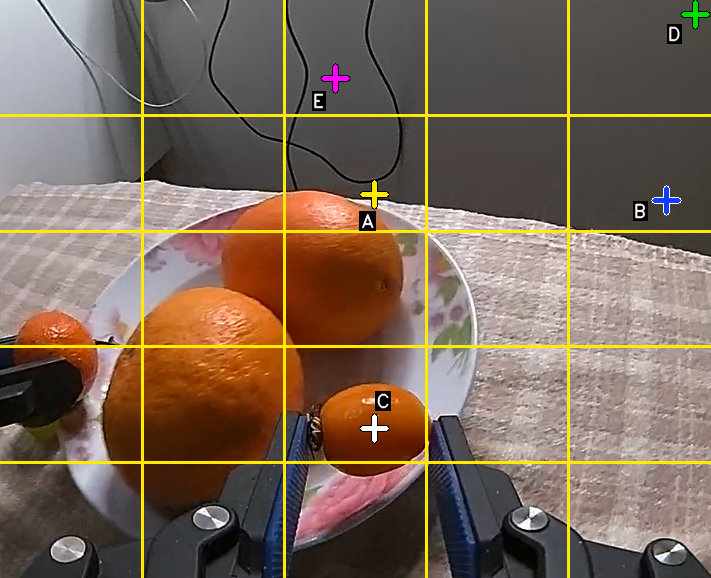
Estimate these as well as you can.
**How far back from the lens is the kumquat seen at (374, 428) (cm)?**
11.2 centimetres

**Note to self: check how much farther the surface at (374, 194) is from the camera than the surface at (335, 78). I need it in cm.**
10.7 centimetres

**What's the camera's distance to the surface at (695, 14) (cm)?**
31.9 centimetres

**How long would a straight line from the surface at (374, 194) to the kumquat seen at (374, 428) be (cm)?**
54.3 centimetres

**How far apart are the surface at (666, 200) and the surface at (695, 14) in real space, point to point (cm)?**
22.8 centimetres

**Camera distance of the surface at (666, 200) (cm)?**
47.3 centimetres

